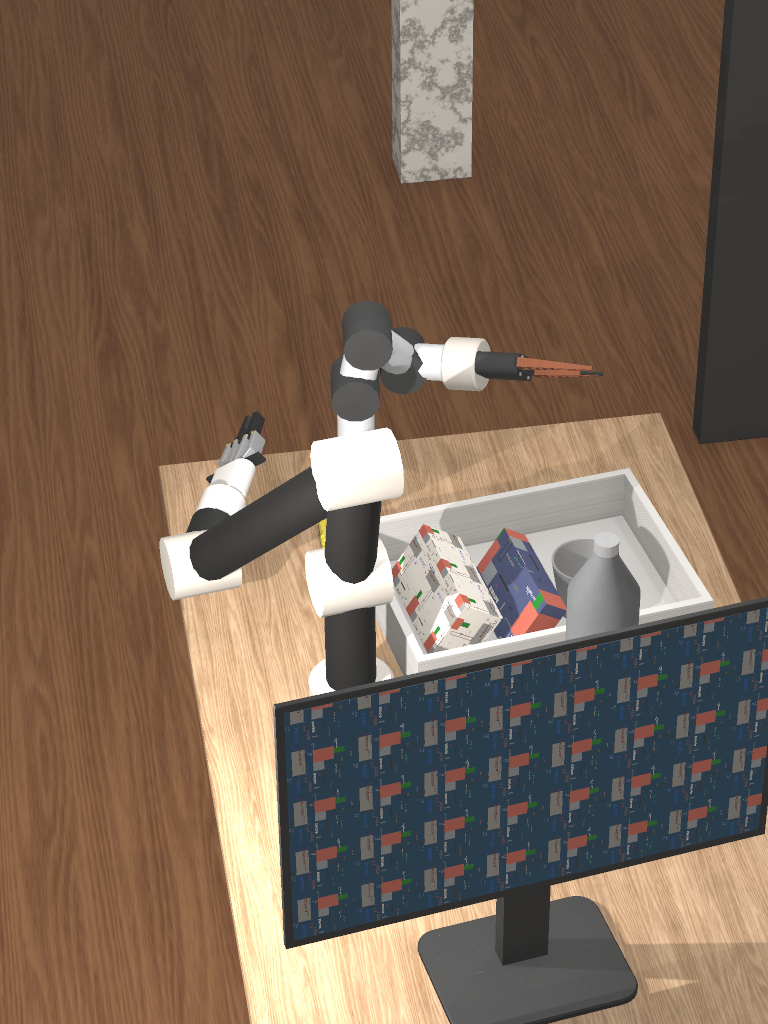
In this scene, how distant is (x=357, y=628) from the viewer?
329.9 cm

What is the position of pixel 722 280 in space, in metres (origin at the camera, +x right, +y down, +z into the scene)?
(0.630, -0.431, 4.965)

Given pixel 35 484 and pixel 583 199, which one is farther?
pixel 583 199

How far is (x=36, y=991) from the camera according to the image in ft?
13.417

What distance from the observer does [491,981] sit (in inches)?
118.61

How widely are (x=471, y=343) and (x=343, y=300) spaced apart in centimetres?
194.3

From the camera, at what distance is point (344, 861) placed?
283.7cm

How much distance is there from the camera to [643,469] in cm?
379.2

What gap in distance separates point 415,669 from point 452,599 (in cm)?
10.6

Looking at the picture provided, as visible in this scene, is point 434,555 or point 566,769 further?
point 434,555

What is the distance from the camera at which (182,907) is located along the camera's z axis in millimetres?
4227

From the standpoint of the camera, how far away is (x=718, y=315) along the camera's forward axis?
5012 mm

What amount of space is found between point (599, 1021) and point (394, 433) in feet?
7.810

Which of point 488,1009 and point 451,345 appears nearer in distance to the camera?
point 488,1009

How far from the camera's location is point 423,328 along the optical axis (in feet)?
18.134

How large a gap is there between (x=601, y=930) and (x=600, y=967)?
57mm

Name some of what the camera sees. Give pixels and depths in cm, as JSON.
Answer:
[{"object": "box", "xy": [443, 592], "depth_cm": 343.0}]

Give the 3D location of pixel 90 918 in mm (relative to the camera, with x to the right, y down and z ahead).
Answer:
(-463, 642, 4210)
